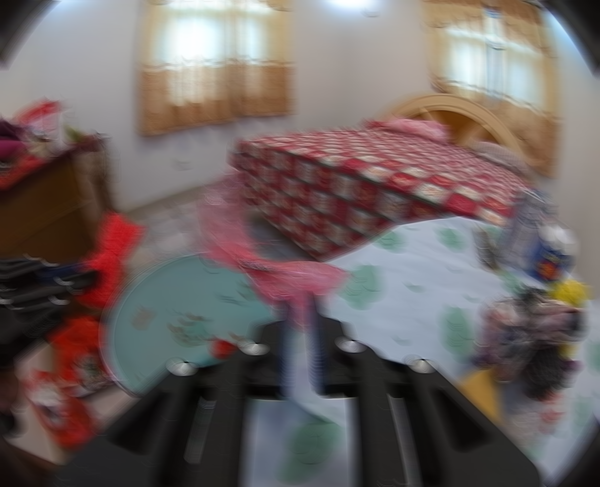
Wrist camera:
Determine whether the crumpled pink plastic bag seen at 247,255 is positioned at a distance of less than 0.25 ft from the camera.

no

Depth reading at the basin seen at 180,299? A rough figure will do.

1 ft

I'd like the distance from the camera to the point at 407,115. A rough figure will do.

7 ft

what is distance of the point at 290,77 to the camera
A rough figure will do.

6 ft

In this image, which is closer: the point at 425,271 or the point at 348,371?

the point at 348,371

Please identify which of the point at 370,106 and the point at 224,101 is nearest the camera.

the point at 224,101

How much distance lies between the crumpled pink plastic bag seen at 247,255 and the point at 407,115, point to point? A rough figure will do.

9 ft

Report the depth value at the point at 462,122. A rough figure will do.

5 ft

